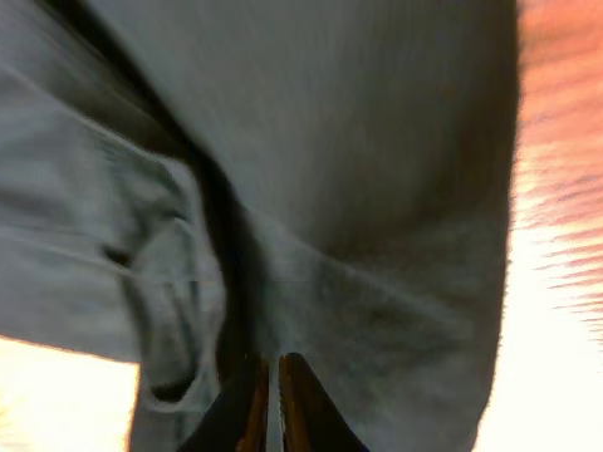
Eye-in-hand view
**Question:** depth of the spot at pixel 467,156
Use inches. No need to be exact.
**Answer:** The depth is 5 inches.

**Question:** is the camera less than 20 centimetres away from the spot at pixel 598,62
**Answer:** yep

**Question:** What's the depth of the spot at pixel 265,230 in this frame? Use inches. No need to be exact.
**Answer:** It's 6 inches away.

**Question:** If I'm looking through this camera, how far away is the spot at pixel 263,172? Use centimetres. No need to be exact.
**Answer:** The camera is 14 centimetres from the spot at pixel 263,172.

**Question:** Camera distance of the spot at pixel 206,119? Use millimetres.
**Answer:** The depth is 138 millimetres.

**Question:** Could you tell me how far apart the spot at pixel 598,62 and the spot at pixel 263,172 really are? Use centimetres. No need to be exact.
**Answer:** ~9 centimetres

